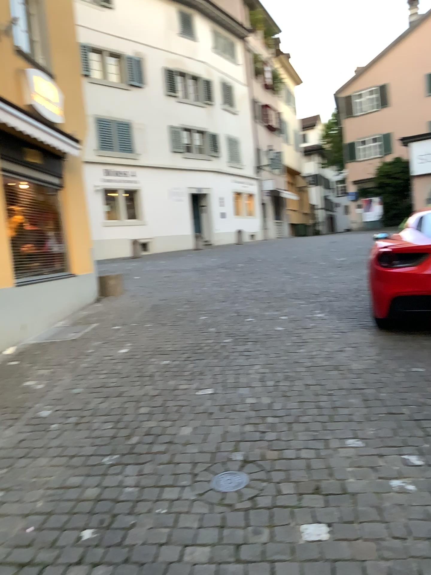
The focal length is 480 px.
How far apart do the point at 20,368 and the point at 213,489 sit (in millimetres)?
3049

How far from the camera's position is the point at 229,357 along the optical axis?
454 centimetres

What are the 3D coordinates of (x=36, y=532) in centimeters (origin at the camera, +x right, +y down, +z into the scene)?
(-80, 113, 216)

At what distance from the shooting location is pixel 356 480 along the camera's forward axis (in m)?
2.33

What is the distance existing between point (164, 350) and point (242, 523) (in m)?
2.95

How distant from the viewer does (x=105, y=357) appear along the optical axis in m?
4.88

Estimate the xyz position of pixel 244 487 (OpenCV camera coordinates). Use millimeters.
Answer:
(149, 1016, 2365)

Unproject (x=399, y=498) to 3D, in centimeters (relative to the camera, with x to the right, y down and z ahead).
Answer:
(84, 98, 217)

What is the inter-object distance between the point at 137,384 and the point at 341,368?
170 cm

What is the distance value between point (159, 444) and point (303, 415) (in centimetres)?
94

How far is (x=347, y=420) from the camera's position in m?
3.00

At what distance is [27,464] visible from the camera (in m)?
2.82

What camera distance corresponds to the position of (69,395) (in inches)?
153

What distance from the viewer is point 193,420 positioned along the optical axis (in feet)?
10.6

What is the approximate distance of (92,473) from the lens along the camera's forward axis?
8.68 ft

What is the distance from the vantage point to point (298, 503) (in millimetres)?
2191

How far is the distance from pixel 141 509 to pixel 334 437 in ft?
3.84
